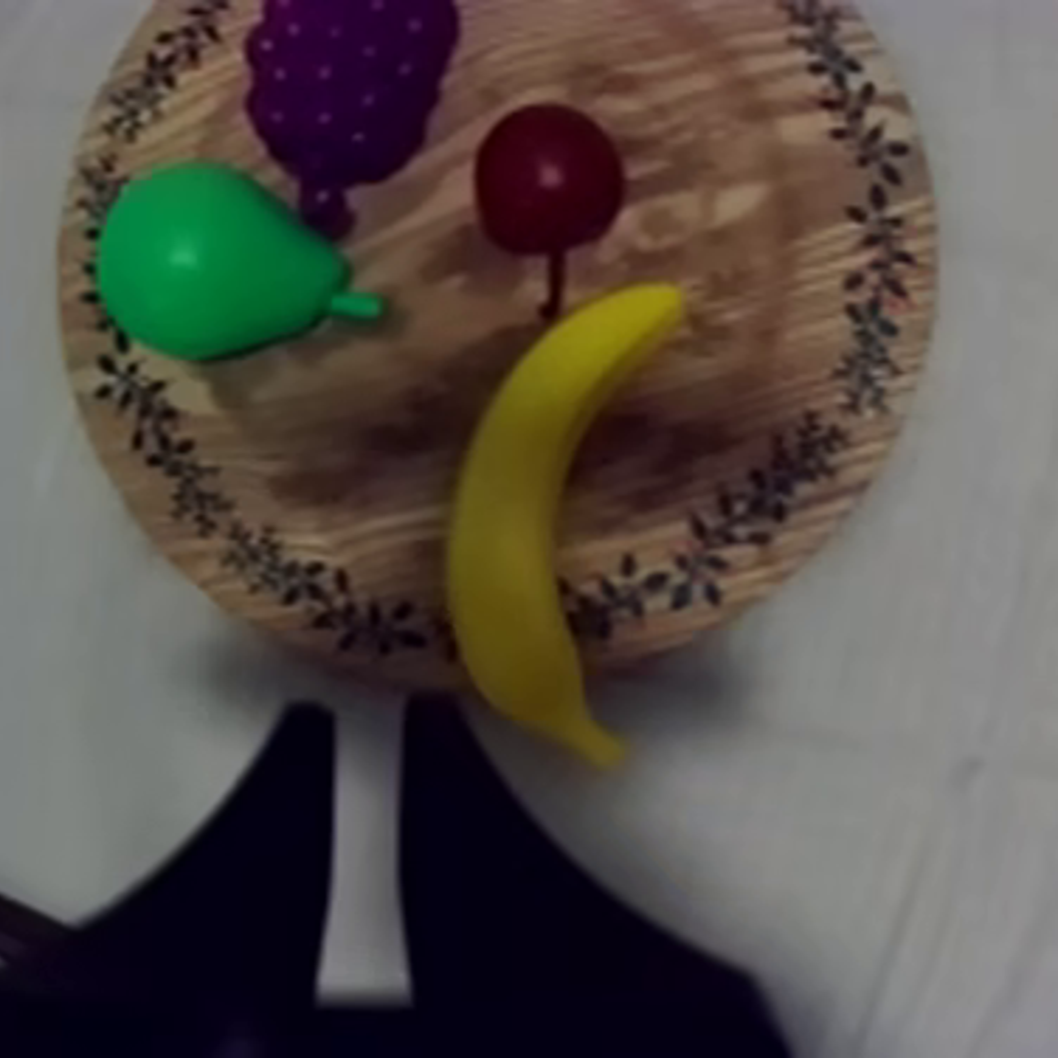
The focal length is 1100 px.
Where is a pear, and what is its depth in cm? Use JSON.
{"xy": [204, 263], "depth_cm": 32.2}
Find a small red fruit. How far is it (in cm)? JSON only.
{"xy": [550, 175], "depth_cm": 31.2}
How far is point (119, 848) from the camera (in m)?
0.381
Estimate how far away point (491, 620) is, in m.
0.314
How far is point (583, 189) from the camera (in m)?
0.315
